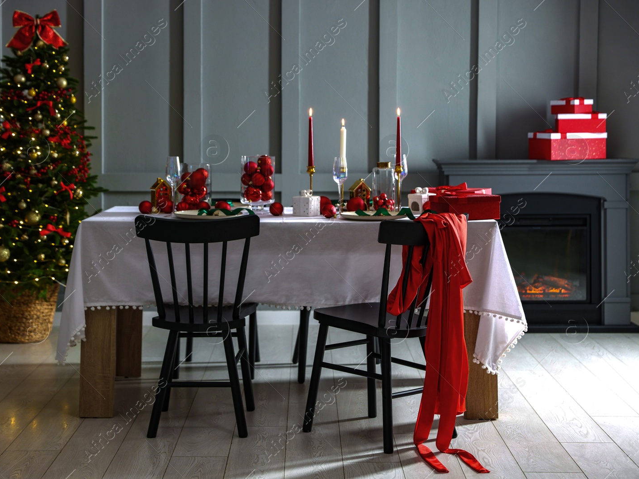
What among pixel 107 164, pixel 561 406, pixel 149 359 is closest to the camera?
pixel 561 406

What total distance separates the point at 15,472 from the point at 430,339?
1.44 meters

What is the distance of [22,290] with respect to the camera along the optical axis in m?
3.51

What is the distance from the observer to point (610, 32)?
4062 mm

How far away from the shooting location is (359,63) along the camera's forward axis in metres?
4.03

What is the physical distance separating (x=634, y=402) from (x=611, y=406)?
0.41 feet

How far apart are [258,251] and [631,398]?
173 cm

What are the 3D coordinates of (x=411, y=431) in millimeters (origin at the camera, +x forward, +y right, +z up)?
(2431, 352, -735)

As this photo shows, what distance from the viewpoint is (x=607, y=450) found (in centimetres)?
224

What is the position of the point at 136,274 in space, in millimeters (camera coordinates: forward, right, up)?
(2442, -709, -136)

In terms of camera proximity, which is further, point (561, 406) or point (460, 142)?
point (460, 142)

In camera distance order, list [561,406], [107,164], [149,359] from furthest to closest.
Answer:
1. [107,164]
2. [149,359]
3. [561,406]

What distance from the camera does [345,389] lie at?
2865 millimetres

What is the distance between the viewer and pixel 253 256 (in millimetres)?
2477

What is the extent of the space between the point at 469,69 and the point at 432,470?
9.04 feet

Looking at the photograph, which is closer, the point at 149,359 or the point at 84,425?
the point at 84,425

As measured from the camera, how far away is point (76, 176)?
142 inches

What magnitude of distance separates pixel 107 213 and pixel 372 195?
1161 millimetres

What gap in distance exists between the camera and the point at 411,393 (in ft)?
7.45

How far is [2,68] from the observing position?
3.57 metres

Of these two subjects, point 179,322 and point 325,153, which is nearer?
point 179,322

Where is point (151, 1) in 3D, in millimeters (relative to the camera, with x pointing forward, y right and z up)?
(3930, -1049, 1489)

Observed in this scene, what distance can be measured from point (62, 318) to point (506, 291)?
1.70m
